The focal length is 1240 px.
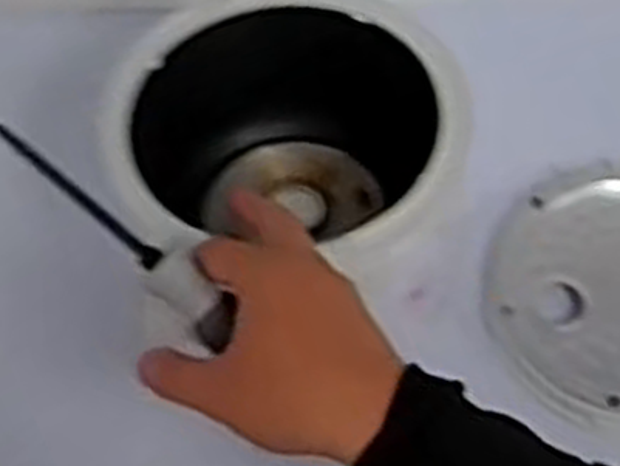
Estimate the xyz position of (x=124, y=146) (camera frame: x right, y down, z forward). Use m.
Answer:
(-0.105, -0.049, 0.712)

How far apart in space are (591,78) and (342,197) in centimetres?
56.2

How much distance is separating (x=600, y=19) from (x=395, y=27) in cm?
56.0

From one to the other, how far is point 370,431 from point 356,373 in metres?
0.030

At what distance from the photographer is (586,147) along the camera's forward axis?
1.328m

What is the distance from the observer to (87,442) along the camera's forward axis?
117.1cm

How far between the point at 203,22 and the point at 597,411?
35.1 centimetres

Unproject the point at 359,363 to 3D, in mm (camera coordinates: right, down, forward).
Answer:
(23, 59, 569)

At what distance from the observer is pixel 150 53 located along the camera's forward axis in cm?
74.6

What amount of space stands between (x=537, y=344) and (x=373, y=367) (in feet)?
0.888

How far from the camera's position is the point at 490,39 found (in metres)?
1.302

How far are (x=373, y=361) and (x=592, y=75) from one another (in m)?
0.789

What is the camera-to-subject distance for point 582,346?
2.664ft

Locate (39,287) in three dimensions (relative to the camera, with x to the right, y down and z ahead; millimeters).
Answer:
(-247, 49, 1148)

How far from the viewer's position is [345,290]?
0.604 m

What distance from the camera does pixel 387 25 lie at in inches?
29.47

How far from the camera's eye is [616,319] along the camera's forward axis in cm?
83.3

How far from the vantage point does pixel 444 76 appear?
2.424ft
